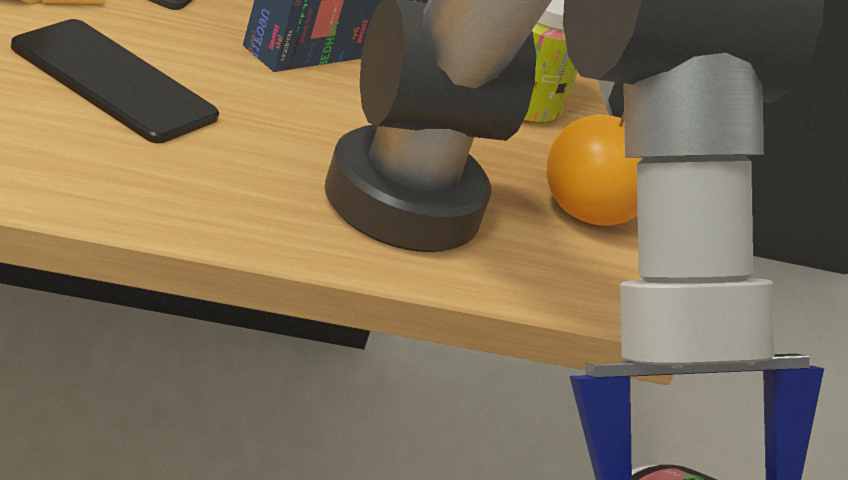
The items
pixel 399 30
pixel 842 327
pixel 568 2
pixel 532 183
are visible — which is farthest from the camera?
pixel 842 327

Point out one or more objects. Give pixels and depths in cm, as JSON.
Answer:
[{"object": "phone", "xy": [115, 80], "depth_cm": 130.7}]

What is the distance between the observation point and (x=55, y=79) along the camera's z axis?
4.268 ft

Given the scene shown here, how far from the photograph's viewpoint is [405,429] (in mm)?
2202

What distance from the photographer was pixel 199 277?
1180 mm

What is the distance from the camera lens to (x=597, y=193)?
4.270 ft

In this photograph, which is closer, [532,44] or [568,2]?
[568,2]

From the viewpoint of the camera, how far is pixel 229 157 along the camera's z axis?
1282mm

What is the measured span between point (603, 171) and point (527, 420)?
1019mm

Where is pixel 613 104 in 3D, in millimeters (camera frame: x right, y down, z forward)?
(297, -212, 3014)

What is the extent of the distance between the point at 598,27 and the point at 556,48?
0.547 metres

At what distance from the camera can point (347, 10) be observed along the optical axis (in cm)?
141.0

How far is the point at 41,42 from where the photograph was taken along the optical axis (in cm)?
132.1

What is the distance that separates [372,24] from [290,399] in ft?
3.305

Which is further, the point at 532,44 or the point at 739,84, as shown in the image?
the point at 532,44

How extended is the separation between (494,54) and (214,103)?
25.1cm

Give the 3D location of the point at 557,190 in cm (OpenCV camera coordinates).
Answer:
(9.2, -3.4, 132.0)

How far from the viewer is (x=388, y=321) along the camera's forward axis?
1.209m
